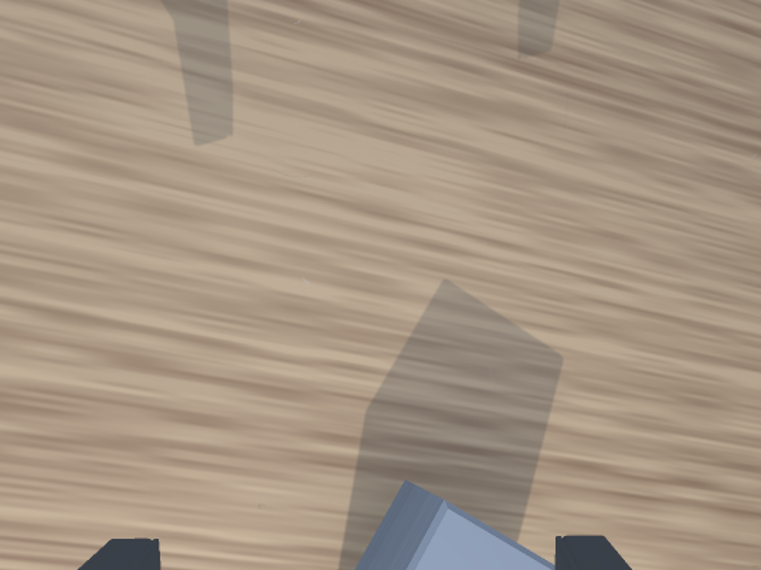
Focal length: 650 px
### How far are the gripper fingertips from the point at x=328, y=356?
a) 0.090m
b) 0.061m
a

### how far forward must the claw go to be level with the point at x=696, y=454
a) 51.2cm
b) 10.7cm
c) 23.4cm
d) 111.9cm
b

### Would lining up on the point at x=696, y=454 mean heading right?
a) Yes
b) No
a

